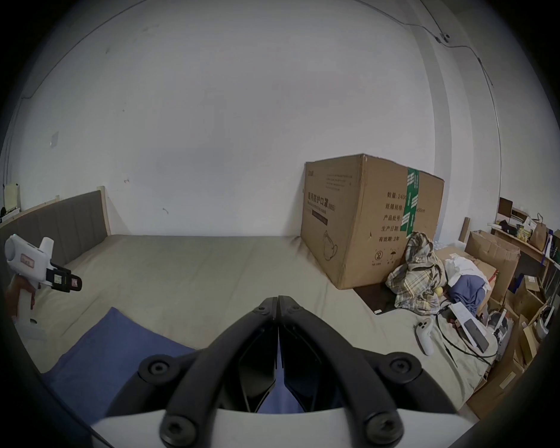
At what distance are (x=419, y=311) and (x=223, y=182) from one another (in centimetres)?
115.3

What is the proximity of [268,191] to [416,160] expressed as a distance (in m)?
1.373

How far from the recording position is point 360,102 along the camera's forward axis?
94.4 centimetres

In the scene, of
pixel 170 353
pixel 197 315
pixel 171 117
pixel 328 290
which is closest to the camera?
pixel 170 353

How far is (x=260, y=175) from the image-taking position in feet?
3.333

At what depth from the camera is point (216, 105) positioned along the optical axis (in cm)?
83.8

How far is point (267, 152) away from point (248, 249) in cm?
59.0

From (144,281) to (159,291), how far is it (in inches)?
4.44

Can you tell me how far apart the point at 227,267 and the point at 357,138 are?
1.159 metres

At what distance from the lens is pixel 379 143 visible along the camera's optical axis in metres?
1.058

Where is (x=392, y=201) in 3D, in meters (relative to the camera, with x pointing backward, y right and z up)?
(-0.517, 0.402, 0.080)

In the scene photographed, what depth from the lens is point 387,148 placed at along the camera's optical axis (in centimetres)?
108.1

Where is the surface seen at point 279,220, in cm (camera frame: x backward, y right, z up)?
(-111.9, -0.1, 2.2)

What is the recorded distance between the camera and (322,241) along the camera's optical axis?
0.779 meters

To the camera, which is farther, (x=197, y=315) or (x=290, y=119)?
(x=290, y=119)

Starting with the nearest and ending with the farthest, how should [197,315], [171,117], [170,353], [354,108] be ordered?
[170,353] < [197,315] < [171,117] < [354,108]

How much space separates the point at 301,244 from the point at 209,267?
55.9 centimetres

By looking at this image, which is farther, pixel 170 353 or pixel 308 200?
pixel 308 200

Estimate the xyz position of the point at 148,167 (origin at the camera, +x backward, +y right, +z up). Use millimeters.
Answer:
(-866, -872, 374)

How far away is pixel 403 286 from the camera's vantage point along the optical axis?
0.466 meters

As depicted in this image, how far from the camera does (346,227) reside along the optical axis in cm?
57.4

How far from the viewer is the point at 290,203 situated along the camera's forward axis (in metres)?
1.099

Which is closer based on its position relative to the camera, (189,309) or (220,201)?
(189,309)
